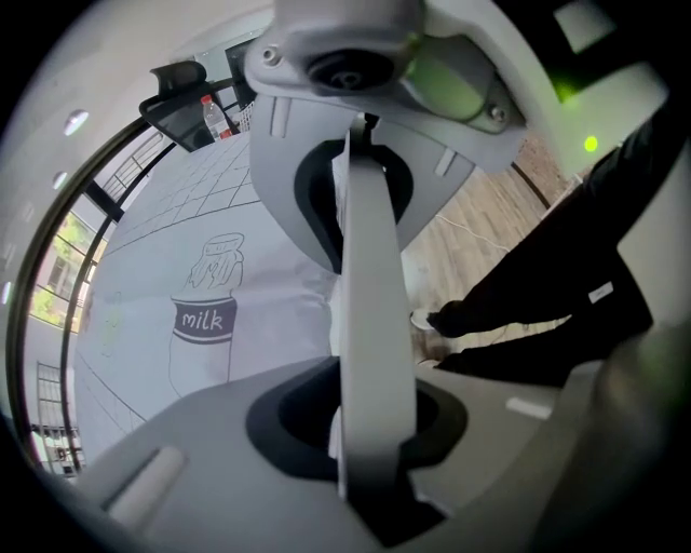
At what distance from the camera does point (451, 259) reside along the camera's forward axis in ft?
3.407

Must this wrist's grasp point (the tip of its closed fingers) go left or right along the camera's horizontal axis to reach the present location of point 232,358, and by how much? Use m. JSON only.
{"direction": "left", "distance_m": 0.102}

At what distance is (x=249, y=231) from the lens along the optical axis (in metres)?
0.160

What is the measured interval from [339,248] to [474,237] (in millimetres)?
1490

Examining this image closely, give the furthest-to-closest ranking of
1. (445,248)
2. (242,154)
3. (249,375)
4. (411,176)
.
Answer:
(445,248)
(242,154)
(249,375)
(411,176)

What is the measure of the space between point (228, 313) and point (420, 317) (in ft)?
3.110

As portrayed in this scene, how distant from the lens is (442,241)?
1107 mm

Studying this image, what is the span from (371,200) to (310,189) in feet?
0.119

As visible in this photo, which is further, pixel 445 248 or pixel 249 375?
pixel 445 248

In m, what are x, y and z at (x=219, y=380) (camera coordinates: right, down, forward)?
(-0.106, 0.086, 0.098)

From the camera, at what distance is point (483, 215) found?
4.096 ft

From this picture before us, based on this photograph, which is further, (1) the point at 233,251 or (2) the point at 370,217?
(1) the point at 233,251

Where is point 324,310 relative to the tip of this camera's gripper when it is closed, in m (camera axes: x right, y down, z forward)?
(-0.028, -0.026, 0.014)

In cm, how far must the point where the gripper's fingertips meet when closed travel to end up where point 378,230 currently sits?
8.2

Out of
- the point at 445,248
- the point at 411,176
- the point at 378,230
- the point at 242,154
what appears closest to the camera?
the point at 411,176

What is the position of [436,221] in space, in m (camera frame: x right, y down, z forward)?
(0.704, -0.435, 1.190)

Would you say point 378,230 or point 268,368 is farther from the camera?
point 268,368

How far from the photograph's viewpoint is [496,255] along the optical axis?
105.7 centimetres

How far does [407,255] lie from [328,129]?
43.21 inches

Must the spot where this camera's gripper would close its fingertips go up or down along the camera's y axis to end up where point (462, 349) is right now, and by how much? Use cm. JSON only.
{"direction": "down", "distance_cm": 37.9}

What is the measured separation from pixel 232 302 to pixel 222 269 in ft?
0.140

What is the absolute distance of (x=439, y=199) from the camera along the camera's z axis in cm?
6.6

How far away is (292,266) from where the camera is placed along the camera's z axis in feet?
0.459

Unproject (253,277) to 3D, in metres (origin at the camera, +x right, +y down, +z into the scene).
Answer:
(-0.088, 0.001, 0.136)

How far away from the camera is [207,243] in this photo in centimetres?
15.7

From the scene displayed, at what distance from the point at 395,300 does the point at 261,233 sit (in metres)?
0.156

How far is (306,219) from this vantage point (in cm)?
7.7
